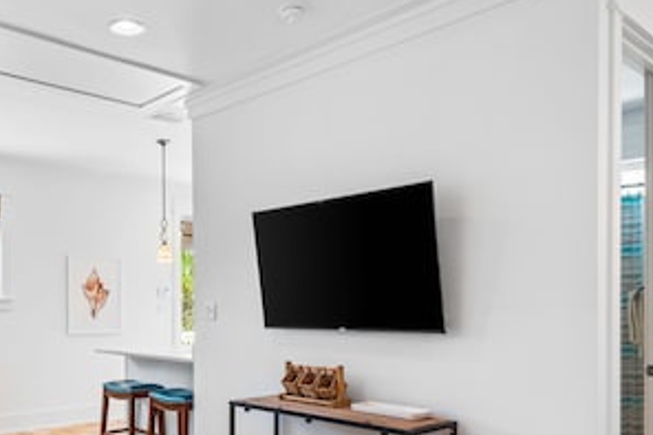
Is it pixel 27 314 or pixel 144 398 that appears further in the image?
pixel 27 314

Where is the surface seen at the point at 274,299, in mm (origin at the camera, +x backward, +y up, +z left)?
(-3772, -464, 304)

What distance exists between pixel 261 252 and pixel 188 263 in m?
4.33

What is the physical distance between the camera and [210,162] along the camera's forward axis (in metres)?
4.39

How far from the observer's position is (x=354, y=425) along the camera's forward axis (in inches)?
115

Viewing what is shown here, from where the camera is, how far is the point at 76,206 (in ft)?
22.1

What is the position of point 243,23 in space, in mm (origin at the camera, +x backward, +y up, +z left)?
(-3474, 948, 433)

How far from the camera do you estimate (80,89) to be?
4290 mm

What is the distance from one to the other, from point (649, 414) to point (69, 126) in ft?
14.2

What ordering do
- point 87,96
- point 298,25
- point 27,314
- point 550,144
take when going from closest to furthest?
point 550,144 < point 298,25 < point 87,96 < point 27,314

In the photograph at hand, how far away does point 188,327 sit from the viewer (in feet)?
25.8

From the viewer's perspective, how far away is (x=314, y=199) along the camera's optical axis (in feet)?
12.3

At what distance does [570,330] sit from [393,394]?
92 centimetres

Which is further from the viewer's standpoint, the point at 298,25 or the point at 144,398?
the point at 144,398

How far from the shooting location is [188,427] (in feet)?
15.4

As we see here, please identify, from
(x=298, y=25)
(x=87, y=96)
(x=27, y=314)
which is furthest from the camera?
(x=27, y=314)

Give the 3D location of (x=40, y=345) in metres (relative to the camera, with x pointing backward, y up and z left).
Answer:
(-6.27, -1.26, 2.84)

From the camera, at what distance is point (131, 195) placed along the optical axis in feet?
23.8

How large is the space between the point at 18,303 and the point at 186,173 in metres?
2.30

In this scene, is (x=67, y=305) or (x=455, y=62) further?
(x=67, y=305)

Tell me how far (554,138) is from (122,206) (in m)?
5.25

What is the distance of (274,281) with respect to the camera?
377cm

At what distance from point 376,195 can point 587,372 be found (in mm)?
1185
